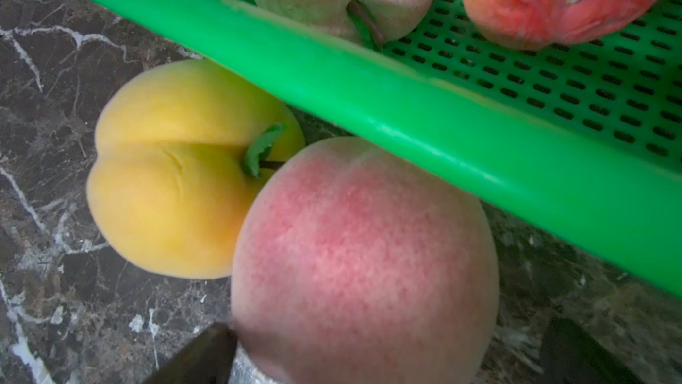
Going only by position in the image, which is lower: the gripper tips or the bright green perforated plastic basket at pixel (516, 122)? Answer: the gripper tips
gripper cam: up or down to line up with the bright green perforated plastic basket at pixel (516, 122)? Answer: up
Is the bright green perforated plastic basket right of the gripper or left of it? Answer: right
